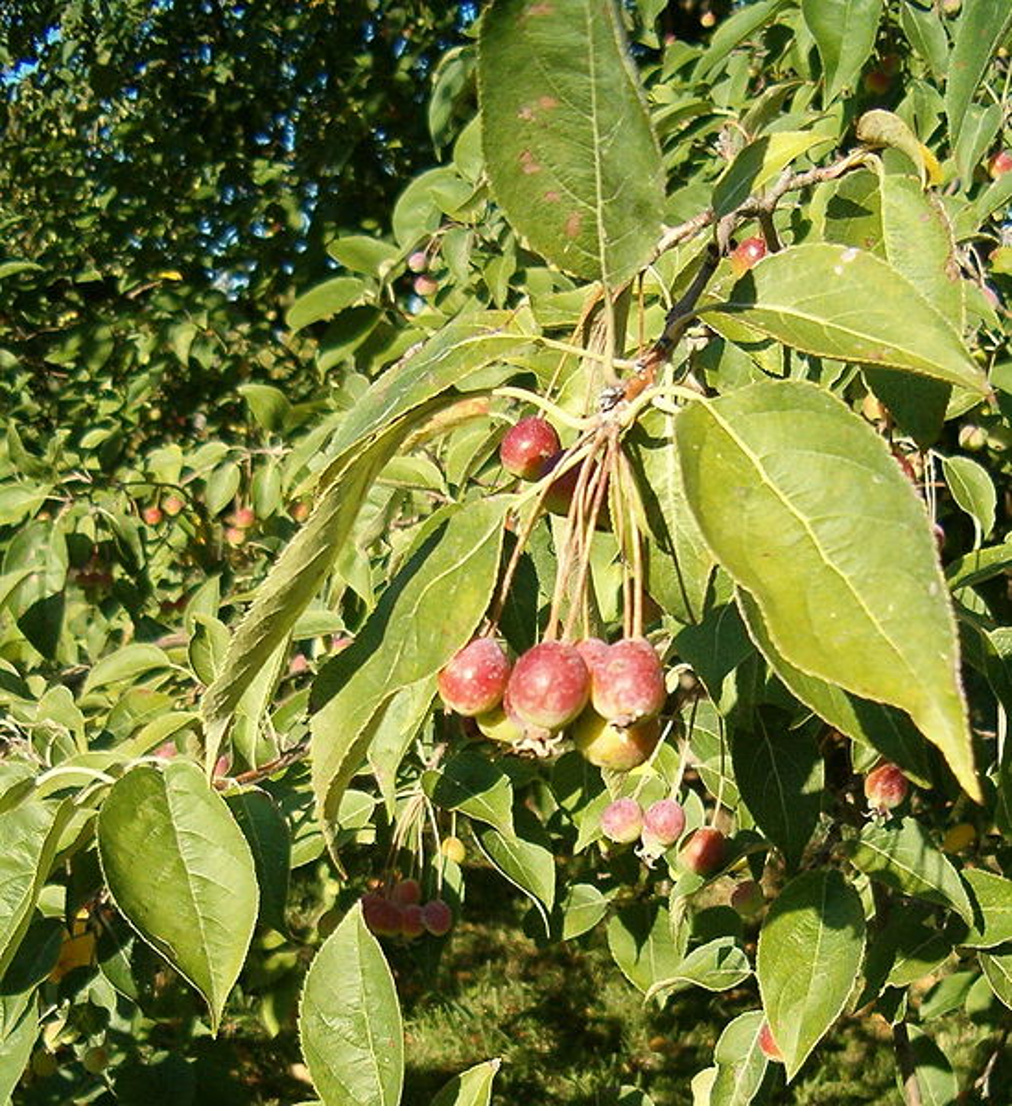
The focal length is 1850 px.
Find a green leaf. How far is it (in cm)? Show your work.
Position in the image: (835, 544)
Edge pixels: (725, 397), (979, 795)
Size in pixels = sqrt((979 - 725)^2 + (795 - 397)^2) = 472 px
True size: about 7.4 cm
Depth = focal length * true size / size in pixels = 1850 * 7.4 / 472 = 29.0 cm
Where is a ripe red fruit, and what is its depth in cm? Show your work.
Position in the image: (627, 682)
Edge pixels: (618, 725), (638, 638)
Size in pixels = sqrt((638 - 618)^2 + (725 - 638)^2) = 89 px
True size: about 1.6 cm
Depth = focal length * true size / size in pixels = 1850 * 1.6 / 89 = 33.3 cm
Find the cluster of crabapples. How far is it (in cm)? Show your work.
Position in the image: (404, 911)
Edge pixels: (362, 904), (452, 918)
Size in pixels = sqrt((452 - 362)^2 + (918 - 904)^2) = 91 px
True size: about 3.3 cm
Depth = focal length * true size / size in pixels = 1850 * 3.3 / 91 = 67.1 cm
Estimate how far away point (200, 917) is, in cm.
37.8
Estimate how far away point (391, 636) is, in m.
0.350
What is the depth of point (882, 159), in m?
0.423
